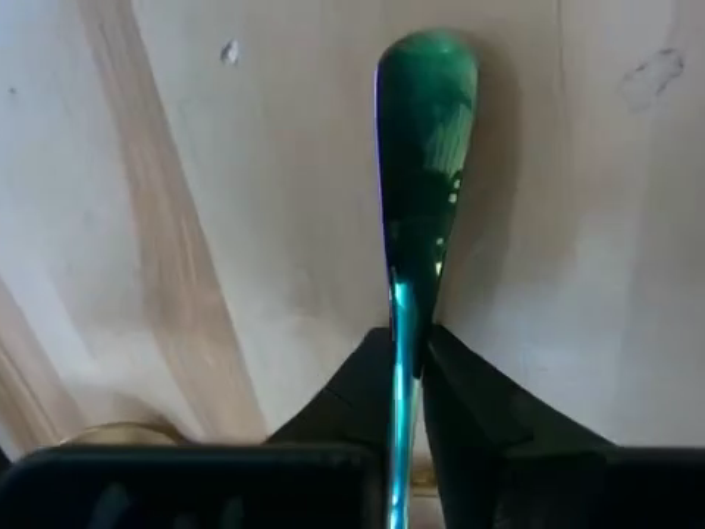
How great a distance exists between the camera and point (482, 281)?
0.282ft

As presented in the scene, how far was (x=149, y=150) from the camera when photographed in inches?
3.41

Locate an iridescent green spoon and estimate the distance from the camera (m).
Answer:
(426,102), 0.069 m

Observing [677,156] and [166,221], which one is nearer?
[677,156]

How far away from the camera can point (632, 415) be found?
94mm

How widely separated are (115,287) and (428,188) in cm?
7.2

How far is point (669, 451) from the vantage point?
0.035m

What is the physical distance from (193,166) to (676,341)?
9.3cm

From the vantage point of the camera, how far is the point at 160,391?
0.119 metres

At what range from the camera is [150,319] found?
107 mm

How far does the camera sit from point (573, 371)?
0.092 metres

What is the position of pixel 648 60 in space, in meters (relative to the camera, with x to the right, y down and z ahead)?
(0.041, -0.028, 0.064)

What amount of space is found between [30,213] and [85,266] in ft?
0.048

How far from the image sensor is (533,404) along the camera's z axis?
0.068 m

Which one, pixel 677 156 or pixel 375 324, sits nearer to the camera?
pixel 677 156

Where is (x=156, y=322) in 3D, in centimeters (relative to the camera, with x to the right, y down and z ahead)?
(-4.4, 1.3, 10.7)

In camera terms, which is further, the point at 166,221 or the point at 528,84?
the point at 166,221

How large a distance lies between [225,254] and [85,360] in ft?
0.176
